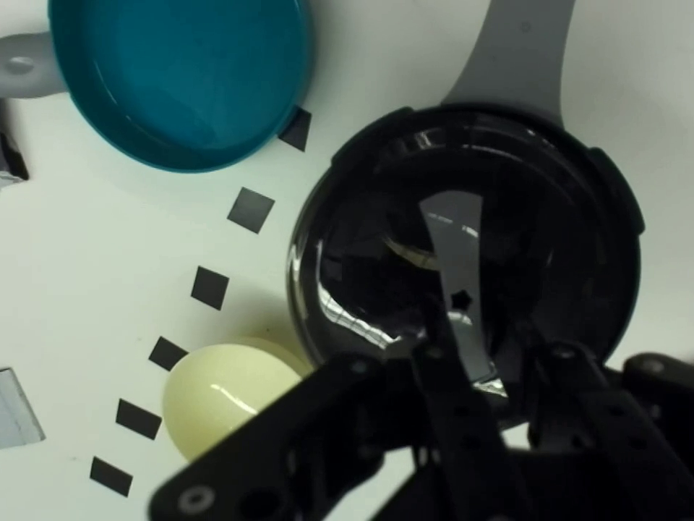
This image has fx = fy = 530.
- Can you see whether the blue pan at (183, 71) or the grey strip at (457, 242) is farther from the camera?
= blue pan
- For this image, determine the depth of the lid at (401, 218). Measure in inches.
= 6.2
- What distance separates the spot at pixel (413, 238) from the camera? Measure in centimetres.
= 15.6
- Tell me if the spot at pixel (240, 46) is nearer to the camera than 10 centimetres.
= no
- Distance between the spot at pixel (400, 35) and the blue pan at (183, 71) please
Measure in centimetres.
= 10.2
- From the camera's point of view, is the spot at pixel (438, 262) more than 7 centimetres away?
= yes
